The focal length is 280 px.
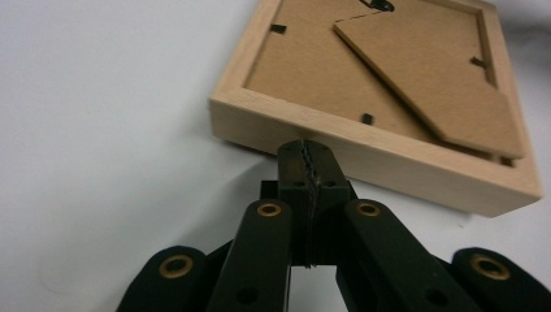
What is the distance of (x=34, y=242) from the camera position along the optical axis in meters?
0.10

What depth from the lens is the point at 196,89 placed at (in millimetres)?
138

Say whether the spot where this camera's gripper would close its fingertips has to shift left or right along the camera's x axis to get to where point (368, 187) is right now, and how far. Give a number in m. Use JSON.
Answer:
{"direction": "right", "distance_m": 0.027}

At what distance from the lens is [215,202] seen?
111 mm

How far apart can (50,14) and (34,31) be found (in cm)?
1.4

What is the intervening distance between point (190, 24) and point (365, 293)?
15.9 cm

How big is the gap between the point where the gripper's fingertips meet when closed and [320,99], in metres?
0.03

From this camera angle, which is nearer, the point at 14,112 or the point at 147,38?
the point at 14,112

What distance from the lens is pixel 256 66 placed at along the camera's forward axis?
117mm

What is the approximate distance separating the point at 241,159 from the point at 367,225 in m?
0.07

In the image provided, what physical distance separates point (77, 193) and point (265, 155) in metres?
0.07

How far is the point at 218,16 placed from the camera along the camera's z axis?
0.546 ft

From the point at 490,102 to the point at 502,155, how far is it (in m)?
0.03

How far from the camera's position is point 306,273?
0.10m

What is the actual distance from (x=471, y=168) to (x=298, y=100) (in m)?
0.07

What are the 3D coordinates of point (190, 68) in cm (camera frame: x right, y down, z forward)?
(-4.4, -4.5, 14.4)

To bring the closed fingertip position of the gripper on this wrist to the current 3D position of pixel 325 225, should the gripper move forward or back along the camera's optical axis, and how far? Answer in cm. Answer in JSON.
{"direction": "back", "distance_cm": 3.8}

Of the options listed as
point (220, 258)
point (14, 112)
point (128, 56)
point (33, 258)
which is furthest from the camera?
point (128, 56)

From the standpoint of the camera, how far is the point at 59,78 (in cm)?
12.9

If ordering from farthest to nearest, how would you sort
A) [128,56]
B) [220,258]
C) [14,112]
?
[128,56] > [14,112] > [220,258]

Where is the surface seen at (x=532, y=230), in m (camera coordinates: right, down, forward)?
(0.114, 0.033, 0.125)

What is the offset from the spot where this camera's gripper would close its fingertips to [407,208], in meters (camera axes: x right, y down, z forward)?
(0.047, 0.021, 0.010)

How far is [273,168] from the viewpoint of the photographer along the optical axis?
120 millimetres

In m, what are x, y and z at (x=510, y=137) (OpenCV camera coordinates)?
(0.095, -0.008, 0.113)

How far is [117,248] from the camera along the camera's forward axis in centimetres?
9.8

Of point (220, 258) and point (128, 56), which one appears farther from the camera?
point (128, 56)

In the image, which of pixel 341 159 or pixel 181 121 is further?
pixel 181 121
